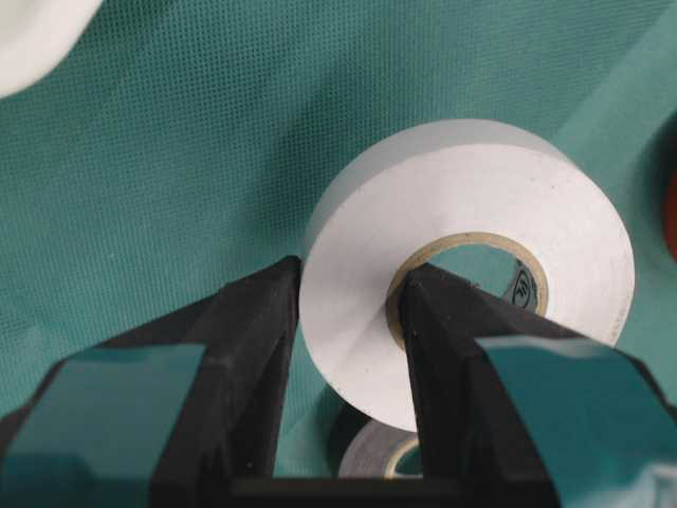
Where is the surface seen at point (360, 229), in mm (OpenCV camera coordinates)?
(7, -4, 140)

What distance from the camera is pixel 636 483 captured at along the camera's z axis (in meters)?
0.069

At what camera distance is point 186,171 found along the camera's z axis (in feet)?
0.651

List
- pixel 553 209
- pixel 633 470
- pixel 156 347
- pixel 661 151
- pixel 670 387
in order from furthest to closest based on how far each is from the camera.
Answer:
pixel 670 387 → pixel 661 151 → pixel 553 209 → pixel 156 347 → pixel 633 470

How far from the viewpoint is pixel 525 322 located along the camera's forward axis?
4.26 inches

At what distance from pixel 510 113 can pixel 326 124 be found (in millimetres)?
59

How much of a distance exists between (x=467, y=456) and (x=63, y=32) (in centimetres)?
11.6

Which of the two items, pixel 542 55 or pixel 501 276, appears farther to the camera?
pixel 501 276

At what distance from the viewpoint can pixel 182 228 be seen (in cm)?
20.4

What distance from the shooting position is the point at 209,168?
199mm

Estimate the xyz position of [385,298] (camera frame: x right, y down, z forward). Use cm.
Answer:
(1.3, 1.1, 14.8)

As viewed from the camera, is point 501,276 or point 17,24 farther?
point 501,276

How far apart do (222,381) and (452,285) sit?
6.0cm

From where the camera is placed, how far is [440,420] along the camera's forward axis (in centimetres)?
11.7

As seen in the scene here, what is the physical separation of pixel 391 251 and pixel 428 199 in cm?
1.4

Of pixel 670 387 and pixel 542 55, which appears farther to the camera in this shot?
pixel 670 387

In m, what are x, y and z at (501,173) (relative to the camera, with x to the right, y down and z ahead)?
(0.035, -0.015, 0.134)

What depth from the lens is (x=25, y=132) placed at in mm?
185

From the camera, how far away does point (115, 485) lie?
70mm

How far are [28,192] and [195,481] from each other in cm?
14.6

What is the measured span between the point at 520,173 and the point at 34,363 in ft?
0.527

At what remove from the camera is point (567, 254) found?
14.1cm

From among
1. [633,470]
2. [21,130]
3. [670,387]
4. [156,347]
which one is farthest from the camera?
[670,387]
